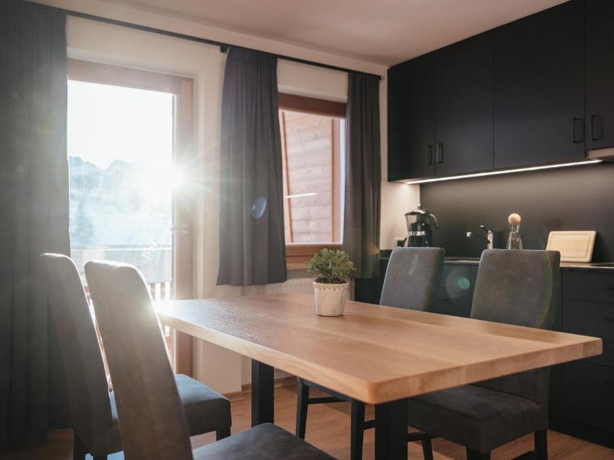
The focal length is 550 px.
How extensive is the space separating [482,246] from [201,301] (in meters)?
2.41

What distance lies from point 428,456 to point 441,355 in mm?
1136

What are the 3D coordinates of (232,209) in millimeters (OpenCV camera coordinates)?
(-490, -137, 3610)

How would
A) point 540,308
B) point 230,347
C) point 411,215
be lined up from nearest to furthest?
point 230,347 → point 540,308 → point 411,215

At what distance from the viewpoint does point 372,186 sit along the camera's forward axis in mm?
4290

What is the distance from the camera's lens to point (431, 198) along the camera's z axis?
4517 mm

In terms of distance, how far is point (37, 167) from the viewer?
2.95 m

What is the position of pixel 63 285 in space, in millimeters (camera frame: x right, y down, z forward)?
(-685, 156, 1559)

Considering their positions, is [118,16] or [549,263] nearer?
[549,263]

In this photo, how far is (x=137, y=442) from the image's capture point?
107cm

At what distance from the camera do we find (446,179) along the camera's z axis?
427 centimetres

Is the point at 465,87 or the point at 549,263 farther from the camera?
the point at 465,87

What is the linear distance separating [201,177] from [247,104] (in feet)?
1.92

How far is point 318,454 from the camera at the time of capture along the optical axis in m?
1.42

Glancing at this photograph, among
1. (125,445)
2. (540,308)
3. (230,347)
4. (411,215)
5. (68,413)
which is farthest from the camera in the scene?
(411,215)

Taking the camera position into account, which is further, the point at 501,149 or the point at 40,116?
the point at 501,149

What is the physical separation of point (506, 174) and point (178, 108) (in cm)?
232

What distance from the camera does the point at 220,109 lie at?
12.1ft

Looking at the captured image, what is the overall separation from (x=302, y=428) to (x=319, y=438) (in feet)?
1.68

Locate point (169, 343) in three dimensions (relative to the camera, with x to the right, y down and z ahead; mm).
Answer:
(-910, 750, 3653)

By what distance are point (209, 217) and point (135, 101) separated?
863mm

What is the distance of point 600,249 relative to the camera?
10.9 ft

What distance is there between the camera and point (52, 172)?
118 inches
